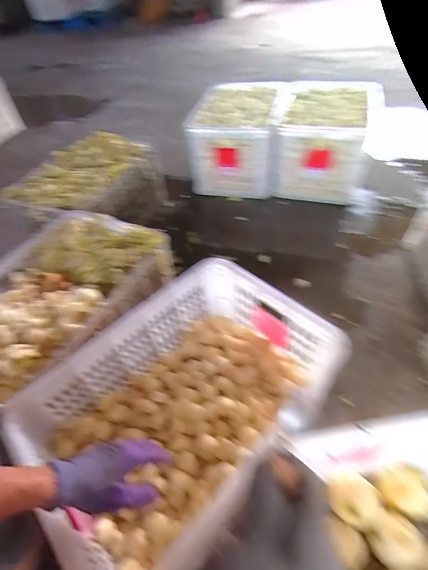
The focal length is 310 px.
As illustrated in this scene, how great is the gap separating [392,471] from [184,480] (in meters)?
0.383

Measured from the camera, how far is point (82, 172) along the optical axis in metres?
1.128

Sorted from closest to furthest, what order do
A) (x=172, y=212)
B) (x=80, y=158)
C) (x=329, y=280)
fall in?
(x=329, y=280)
(x=80, y=158)
(x=172, y=212)

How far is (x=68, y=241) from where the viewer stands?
84.1 cm

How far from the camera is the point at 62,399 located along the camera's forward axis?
59.4cm

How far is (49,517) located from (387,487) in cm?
57.9

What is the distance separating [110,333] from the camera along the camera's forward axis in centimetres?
62.4

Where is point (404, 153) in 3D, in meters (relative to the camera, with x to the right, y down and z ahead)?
(0.861, -0.597, 1.411)

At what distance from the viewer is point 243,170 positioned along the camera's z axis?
1312 millimetres

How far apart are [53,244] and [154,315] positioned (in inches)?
15.59

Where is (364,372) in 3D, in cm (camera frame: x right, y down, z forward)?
(40.3, 23.3, 83.3)

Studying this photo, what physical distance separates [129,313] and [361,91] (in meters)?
1.365

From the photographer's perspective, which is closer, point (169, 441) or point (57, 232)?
point (169, 441)

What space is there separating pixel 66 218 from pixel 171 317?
47.6cm

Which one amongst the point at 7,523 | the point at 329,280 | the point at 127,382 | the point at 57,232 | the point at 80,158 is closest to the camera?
the point at 7,523

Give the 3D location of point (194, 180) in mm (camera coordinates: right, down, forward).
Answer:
(-85, -467, 1390)

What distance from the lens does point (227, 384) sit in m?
0.680

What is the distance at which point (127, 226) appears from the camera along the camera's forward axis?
2.870 feet

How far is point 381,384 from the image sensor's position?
80.4 cm

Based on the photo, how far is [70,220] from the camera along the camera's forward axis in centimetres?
88.8

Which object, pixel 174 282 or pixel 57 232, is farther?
pixel 57 232

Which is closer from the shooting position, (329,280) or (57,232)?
(57,232)

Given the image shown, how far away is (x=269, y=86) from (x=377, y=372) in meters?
1.278
